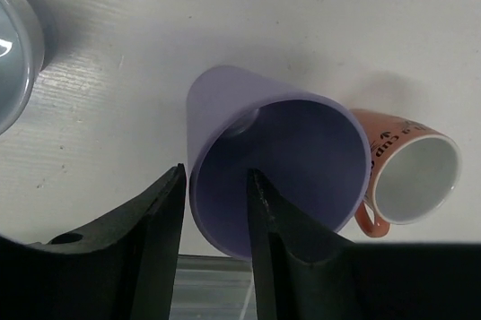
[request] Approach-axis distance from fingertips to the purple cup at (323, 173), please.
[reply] roughly 1.9 centimeters
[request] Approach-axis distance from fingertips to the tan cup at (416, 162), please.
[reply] roughly 6.9 centimeters
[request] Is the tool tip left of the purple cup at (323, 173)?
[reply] yep
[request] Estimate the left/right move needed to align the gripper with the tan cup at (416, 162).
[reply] 14.5 centimeters to the right
